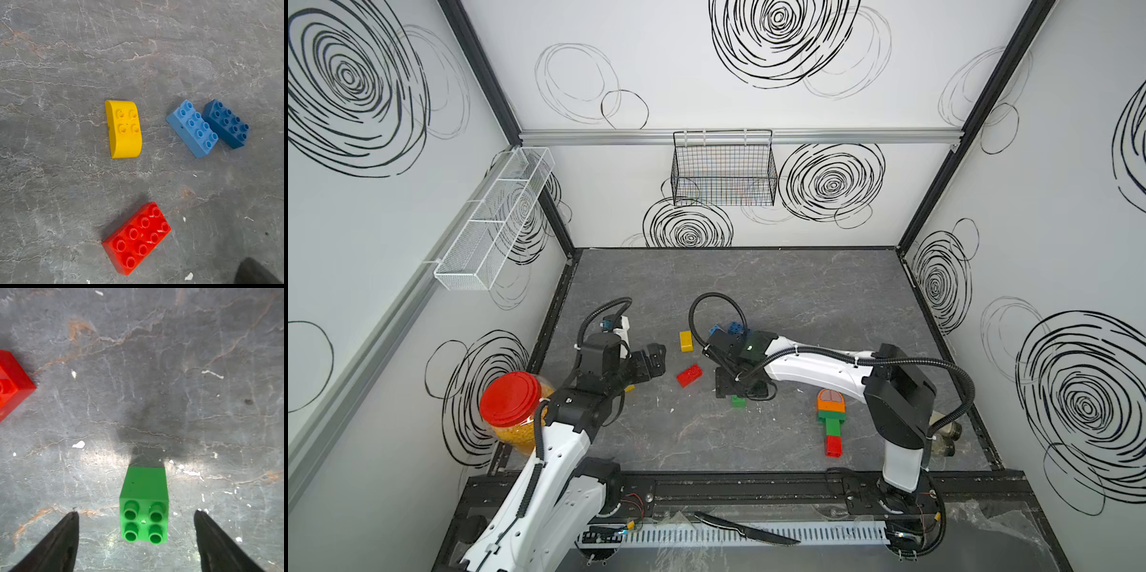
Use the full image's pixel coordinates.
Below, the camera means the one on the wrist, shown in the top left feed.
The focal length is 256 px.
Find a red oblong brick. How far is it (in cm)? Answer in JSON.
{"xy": [137, 238], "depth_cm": 24.3}
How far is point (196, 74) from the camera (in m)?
0.38
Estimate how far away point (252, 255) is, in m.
0.31
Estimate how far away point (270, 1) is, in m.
0.55
